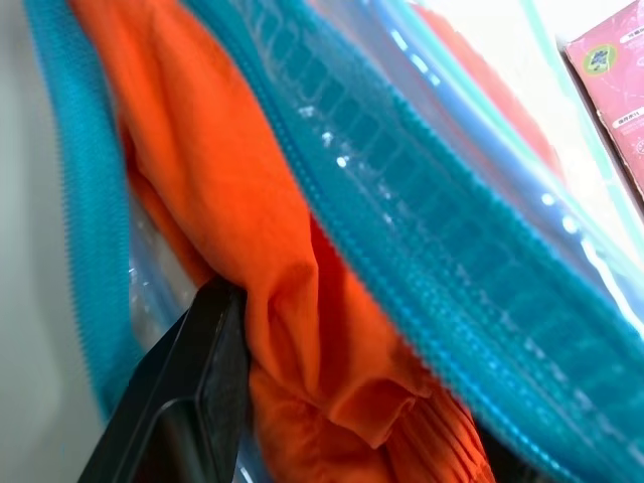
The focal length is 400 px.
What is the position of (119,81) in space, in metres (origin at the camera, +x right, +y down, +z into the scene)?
(-0.040, -0.033, 0.081)

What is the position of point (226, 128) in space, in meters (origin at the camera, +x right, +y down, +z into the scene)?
(-0.018, -0.023, 0.080)

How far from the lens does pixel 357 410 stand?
78 millimetres

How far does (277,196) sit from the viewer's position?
0.260ft

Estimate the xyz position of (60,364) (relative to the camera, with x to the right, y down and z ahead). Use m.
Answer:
(-0.050, 0.024, 0.077)

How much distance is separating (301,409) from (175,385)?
3.0cm

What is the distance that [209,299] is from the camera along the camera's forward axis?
0.073 m

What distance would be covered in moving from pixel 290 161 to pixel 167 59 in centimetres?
3.2

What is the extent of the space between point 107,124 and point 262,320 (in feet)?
0.178

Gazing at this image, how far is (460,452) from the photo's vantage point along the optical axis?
0.077m

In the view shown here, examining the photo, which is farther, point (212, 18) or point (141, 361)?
point (212, 18)

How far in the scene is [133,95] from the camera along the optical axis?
0.264 ft

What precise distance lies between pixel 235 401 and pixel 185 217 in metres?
0.036

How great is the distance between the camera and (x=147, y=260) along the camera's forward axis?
0.287 feet

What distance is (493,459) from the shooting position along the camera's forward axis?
61 mm

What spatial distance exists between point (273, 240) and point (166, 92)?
0.126 feet

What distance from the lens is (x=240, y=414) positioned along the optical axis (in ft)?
0.242

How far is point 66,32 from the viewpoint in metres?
0.083
